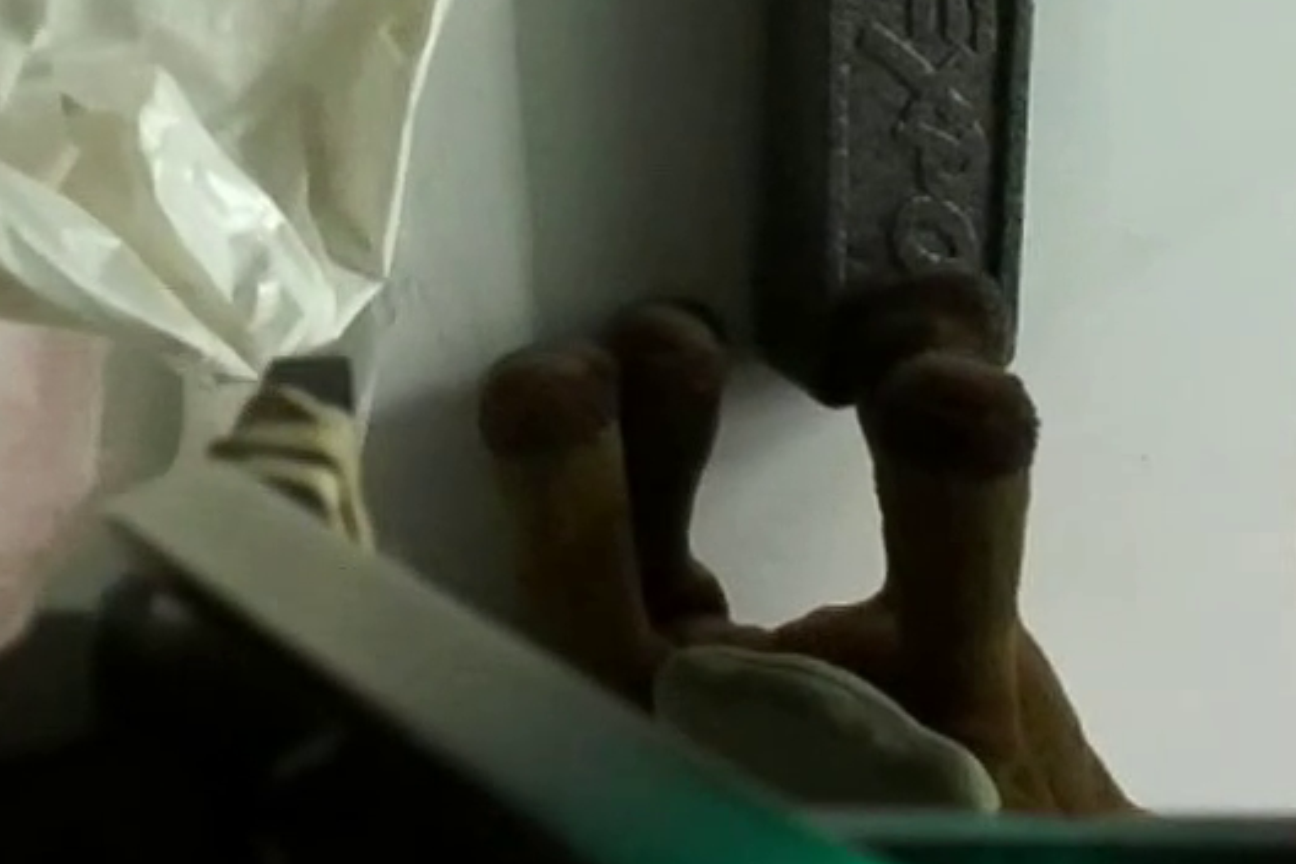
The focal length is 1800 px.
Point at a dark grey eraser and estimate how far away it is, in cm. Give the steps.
Position in the image: (916, 40)
Endpoints: (763, 88), (1028, 97)
Size in the image = sqrt((1028 - 763)^2 + (97 - 88)^2) = 265 px
Real size ≈ 5.5 cm
Distance from the camera = focal length * real size / size in the image = 1800 * 5.5 / 265 = 37.4 cm
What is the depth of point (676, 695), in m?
0.351
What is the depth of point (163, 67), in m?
0.304
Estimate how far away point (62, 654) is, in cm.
11.5
